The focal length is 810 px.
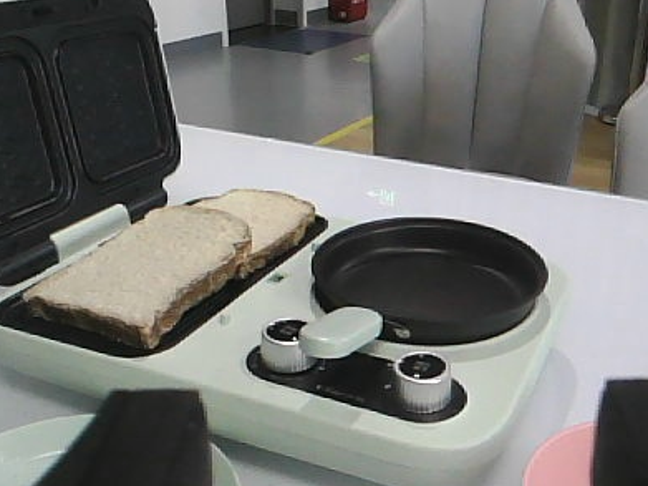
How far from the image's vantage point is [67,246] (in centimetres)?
62.5

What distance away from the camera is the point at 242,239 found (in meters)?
0.57

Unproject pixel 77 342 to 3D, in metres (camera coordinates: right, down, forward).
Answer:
(-0.149, 0.060, 0.513)

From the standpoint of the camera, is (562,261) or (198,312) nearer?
(198,312)

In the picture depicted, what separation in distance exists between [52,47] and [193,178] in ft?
1.15

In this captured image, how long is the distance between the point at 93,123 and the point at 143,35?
9.7 cm

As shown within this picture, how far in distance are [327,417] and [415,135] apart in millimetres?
1442

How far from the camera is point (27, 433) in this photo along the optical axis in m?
0.49

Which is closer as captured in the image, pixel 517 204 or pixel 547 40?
pixel 517 204

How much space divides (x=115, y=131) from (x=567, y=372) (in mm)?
402

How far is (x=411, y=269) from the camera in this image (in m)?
0.60

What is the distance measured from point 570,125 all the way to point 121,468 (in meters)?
1.70

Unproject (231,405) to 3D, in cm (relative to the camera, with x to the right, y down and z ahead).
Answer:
(-5.1, 9.0, 46.2)

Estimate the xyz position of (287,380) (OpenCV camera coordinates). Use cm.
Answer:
(-2.0, 7.7, 46.6)

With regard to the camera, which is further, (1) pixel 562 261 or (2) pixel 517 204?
(2) pixel 517 204

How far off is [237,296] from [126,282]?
7.3 cm

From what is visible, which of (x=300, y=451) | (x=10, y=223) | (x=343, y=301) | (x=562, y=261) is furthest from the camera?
(x=562, y=261)

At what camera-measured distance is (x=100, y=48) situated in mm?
660

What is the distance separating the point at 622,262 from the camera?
74.0cm

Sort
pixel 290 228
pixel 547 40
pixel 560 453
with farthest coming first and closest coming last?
pixel 547 40
pixel 290 228
pixel 560 453

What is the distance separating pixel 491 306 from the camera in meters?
0.55

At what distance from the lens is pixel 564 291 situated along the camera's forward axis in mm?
564

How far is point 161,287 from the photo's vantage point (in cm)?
52.8
